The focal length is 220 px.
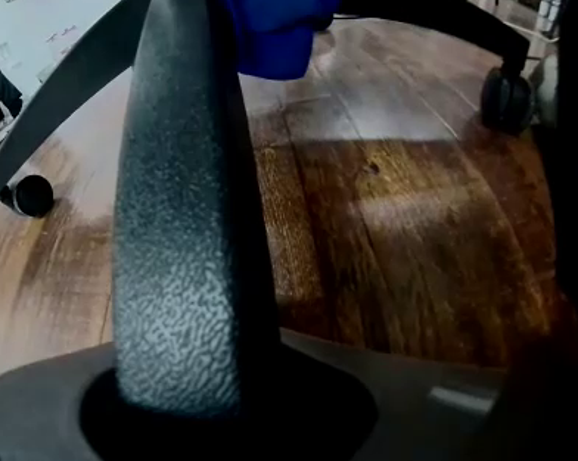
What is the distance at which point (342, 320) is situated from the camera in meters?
0.133

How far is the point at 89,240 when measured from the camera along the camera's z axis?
0.538 ft

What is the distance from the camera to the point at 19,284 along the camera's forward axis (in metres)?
0.135

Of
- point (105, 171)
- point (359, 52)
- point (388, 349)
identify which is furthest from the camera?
point (359, 52)

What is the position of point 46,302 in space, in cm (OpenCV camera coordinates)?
(-22.9, 7.9, 12.9)

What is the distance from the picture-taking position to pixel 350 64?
11.07 inches

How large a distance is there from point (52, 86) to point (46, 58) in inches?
136.70

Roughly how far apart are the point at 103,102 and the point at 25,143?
0.273 meters

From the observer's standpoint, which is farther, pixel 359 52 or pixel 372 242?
pixel 359 52

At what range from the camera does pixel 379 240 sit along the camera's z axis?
0.156 m

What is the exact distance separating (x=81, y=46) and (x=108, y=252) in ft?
0.761

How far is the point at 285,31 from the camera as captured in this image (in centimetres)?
10.3

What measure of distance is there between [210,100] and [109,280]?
0.166 meters

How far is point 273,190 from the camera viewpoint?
18.1 cm

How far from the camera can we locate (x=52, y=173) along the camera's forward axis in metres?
0.232

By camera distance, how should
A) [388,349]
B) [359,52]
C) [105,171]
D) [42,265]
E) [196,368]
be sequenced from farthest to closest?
[359,52] → [105,171] → [42,265] → [388,349] → [196,368]

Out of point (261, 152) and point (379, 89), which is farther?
point (379, 89)

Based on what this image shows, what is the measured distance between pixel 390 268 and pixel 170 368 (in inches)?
5.34

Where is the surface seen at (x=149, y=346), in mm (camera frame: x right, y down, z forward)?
(-49, 45, 66)

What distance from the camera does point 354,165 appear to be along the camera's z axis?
0.618 feet

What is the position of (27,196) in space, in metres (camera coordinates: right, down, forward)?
(-0.328, -0.041, 0.155)

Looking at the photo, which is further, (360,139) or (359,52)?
(359,52)

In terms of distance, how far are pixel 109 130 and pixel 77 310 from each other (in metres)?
0.300
